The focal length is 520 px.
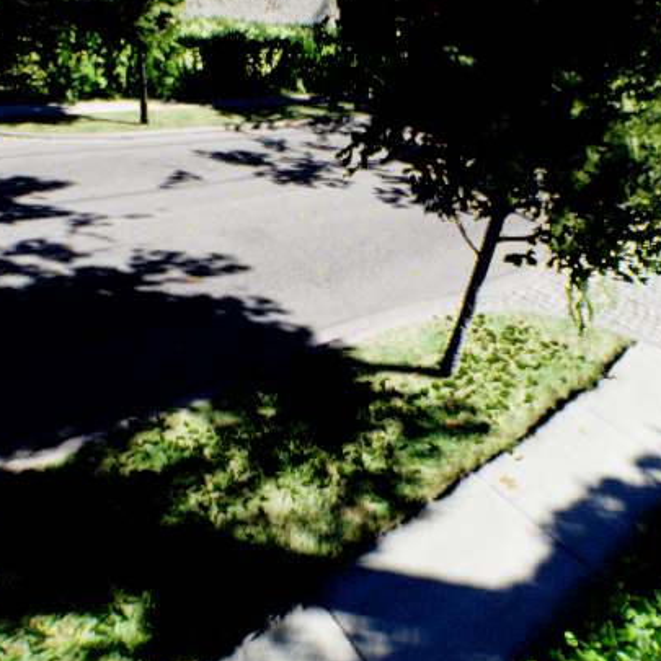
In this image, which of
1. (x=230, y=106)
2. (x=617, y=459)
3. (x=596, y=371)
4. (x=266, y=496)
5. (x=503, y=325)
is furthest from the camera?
(x=230, y=106)

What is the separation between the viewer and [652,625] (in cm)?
254

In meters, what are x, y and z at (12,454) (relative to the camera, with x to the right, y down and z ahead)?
(-2.61, 1.01, 4.28)

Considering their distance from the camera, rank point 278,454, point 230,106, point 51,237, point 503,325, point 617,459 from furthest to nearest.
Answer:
point 230,106 > point 51,237 > point 503,325 > point 617,459 > point 278,454

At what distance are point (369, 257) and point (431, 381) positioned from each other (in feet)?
9.89

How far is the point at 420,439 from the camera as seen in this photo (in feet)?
15.8

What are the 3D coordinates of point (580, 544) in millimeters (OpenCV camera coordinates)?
(1898, 1614, 4131)

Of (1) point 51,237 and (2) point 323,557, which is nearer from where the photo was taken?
(2) point 323,557

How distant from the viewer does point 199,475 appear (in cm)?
414

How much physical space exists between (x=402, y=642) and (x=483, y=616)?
0.60 m

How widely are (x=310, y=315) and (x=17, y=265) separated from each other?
389 cm

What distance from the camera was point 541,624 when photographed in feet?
11.8

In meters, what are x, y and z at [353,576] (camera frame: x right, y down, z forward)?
(0.15, 1.67, 3.68)

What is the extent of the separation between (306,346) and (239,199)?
177 inches

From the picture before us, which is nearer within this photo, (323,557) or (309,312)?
(323,557)

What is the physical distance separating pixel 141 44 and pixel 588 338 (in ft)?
36.6

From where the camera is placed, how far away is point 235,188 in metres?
9.86

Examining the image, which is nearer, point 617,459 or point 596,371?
point 617,459

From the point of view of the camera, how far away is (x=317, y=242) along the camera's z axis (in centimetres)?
826

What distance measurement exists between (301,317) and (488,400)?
7.89 ft

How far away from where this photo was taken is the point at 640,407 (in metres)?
5.60

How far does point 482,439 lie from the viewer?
4.84 m

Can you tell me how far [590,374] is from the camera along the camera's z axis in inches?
235
